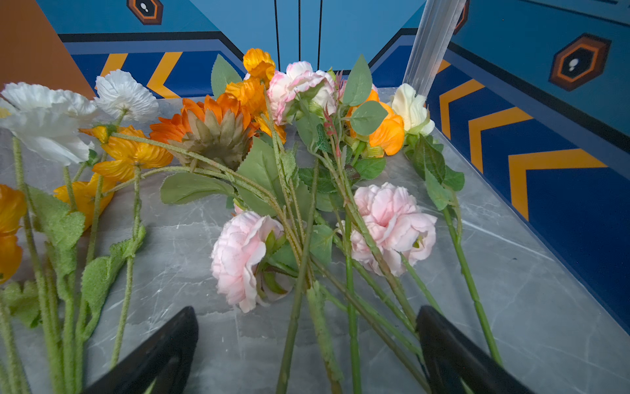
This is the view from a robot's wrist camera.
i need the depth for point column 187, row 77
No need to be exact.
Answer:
Roughly 39cm.
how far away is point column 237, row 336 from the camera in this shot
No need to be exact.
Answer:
Maybe 15cm.
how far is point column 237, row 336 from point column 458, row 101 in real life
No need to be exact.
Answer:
Just about 44cm.
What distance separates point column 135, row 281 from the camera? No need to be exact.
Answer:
Roughly 18cm.
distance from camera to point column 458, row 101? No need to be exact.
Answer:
It's about 37cm away.
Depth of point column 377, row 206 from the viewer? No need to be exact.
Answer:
I'd say 17cm.
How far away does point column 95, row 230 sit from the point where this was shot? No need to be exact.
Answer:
I'd say 19cm.
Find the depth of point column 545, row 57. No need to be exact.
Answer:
Its depth is about 25cm.
